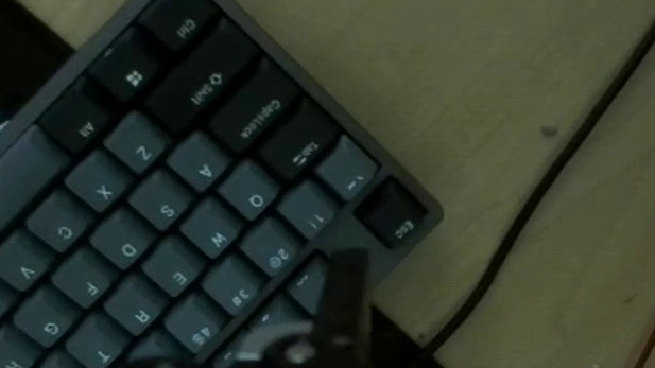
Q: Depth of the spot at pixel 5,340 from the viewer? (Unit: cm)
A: 28.6 cm, roughly.
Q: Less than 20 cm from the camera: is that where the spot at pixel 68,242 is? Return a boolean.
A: false
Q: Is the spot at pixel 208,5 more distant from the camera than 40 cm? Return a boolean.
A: false
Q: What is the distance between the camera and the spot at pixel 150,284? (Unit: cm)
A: 28.6 cm.
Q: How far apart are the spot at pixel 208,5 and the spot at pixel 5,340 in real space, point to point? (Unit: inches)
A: About 5.3 in apart.
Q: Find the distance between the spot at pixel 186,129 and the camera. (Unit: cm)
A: The spot at pixel 186,129 sits about 27.6 cm away.
